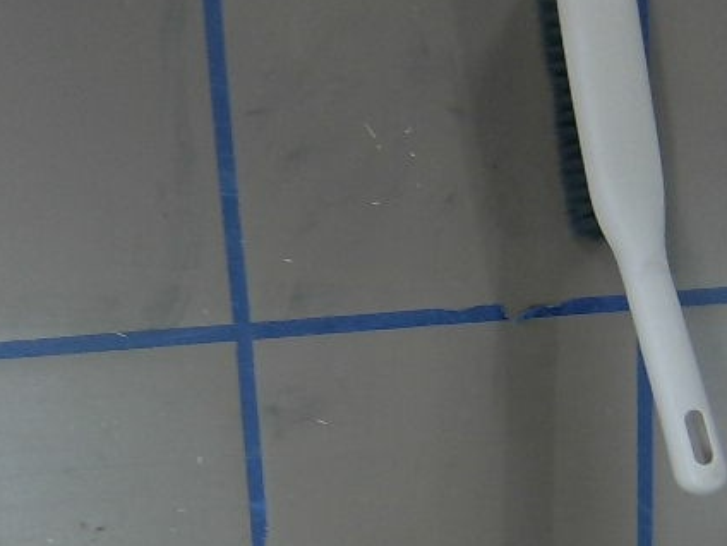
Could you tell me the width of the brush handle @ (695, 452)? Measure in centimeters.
2.2
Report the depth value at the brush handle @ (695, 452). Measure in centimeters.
39.6
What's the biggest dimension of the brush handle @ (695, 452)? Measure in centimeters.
12.1
